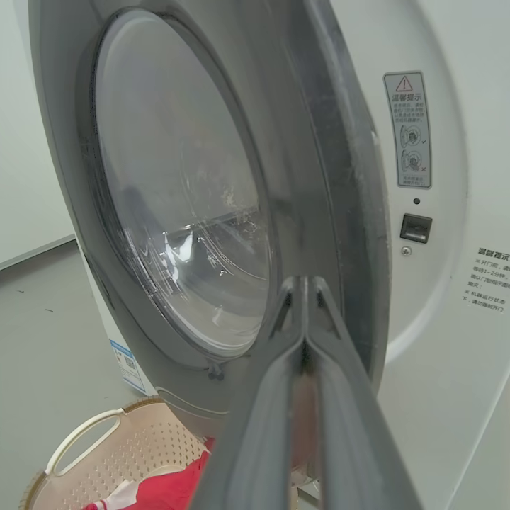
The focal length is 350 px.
**The warning sticker length? No need to be exact.**
3 in.

**farther from camera: the door or the warning sticker?**
The warning sticker.

**is the warning sticker thinner than 1.3 in across**
Yes.

